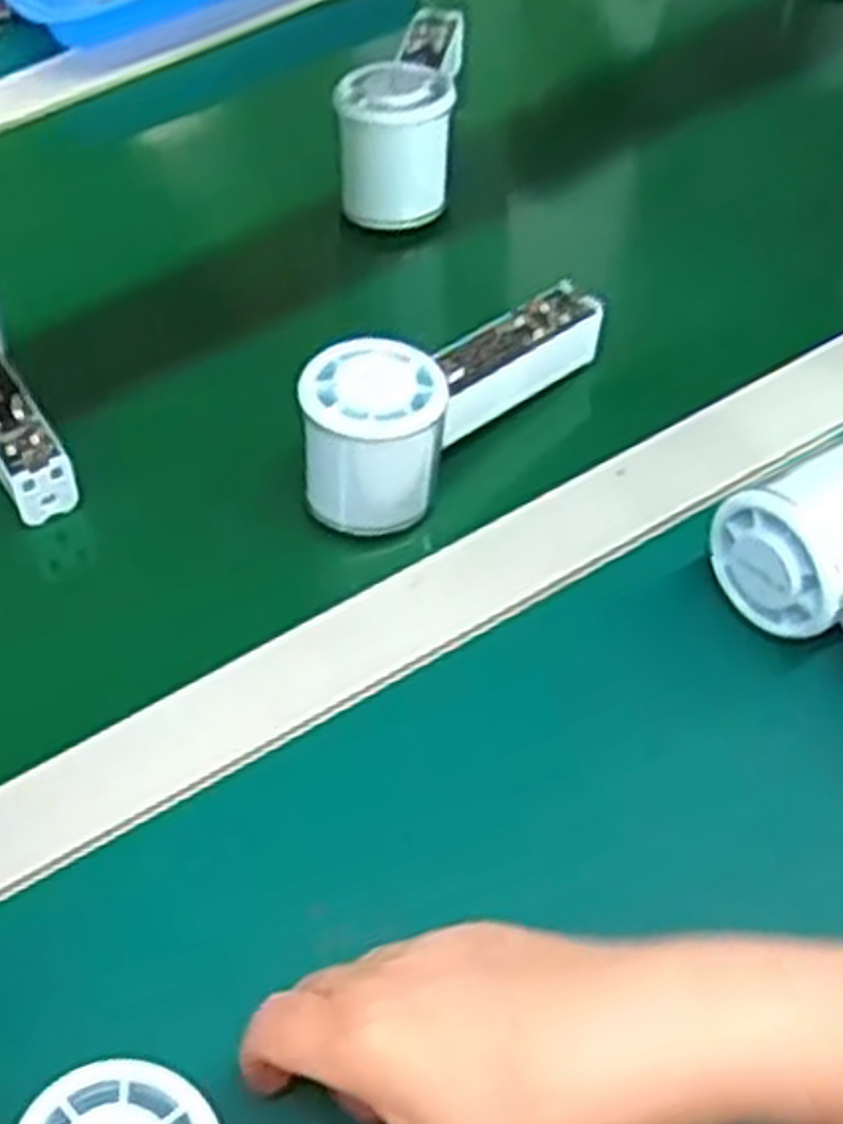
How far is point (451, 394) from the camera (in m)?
0.522
